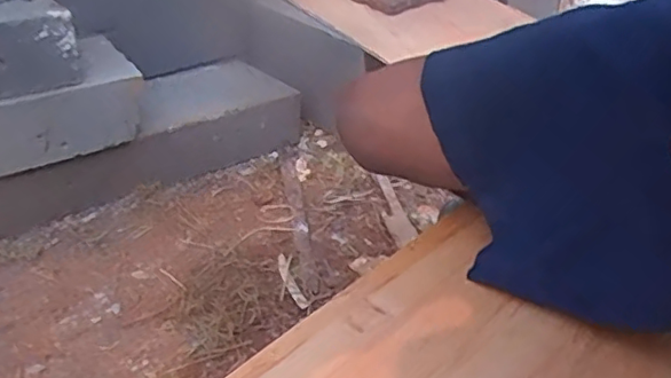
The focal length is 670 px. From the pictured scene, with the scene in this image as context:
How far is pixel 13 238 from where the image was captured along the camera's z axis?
86.5cm

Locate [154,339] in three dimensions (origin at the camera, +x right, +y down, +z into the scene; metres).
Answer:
(-0.205, 0.170, 0.743)

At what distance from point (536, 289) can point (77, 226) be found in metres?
0.63

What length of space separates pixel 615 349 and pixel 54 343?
1.871ft

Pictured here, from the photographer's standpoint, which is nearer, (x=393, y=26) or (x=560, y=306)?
(x=560, y=306)

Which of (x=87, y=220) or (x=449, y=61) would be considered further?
(x=87, y=220)

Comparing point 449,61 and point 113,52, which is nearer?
point 449,61

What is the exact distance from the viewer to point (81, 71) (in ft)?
2.77

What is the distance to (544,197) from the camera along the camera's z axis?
528 mm

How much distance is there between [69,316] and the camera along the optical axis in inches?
30.11

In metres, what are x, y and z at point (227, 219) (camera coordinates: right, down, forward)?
(-0.157, 0.044, 0.959)

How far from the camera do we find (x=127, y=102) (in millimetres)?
907

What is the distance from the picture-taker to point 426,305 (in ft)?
1.73

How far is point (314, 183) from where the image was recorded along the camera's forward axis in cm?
104.4

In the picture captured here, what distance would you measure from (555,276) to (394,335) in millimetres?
136

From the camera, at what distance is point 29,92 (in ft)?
2.62

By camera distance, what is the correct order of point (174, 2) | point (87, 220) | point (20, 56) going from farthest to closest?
point (174, 2)
point (87, 220)
point (20, 56)

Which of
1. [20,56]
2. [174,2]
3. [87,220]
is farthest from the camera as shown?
[174,2]

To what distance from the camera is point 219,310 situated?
2.580 feet

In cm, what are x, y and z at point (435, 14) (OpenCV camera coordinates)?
(16.1, -28.2, 108.5)

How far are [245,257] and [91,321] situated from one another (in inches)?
8.47

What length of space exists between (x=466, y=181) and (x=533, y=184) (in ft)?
0.19

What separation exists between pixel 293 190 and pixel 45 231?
363 mm
